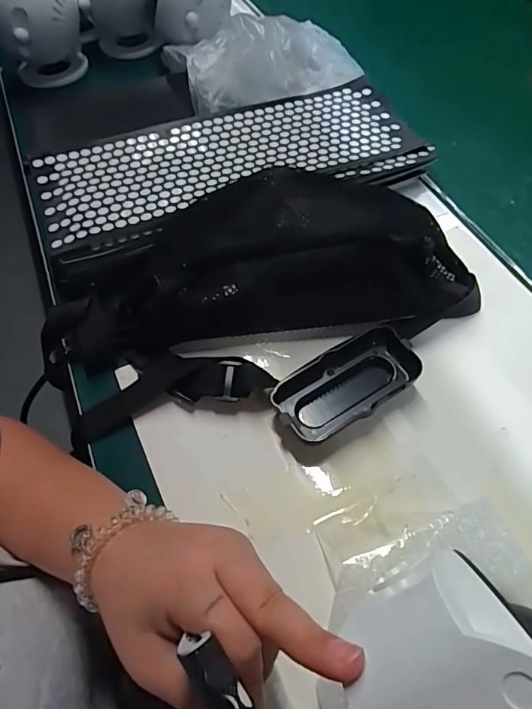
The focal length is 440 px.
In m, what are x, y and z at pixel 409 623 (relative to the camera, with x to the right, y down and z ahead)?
(0.052, 0.096, 0.158)

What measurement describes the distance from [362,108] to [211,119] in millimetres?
162

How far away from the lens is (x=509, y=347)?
357 millimetres

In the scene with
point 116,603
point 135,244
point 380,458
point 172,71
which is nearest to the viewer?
point 116,603

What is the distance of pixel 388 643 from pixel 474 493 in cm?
17.5

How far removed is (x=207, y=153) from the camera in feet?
1.45

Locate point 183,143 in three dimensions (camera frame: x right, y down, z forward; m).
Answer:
(-0.083, -0.213, 0.445)

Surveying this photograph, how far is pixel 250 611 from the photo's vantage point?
18.0 cm

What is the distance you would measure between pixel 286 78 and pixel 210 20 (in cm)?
14.8

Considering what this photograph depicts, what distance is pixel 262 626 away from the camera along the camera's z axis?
17.6 centimetres

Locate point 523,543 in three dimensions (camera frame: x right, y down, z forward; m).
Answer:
(0.166, 0.122, 0.285)

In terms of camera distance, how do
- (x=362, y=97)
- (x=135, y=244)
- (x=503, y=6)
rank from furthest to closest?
(x=503, y=6), (x=362, y=97), (x=135, y=244)

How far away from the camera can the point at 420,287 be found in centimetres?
35.0

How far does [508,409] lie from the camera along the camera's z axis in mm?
331

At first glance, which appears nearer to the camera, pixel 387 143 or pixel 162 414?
pixel 162 414

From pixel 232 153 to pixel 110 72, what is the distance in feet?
1.04

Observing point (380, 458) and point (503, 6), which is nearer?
point (380, 458)

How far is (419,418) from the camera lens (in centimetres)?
32.5

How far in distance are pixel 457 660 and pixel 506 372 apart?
0.25 metres

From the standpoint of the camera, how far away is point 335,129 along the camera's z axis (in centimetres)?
45.7

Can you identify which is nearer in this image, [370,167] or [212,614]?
[212,614]

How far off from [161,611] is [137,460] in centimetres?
15.2

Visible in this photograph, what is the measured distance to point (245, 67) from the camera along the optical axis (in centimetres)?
46.8
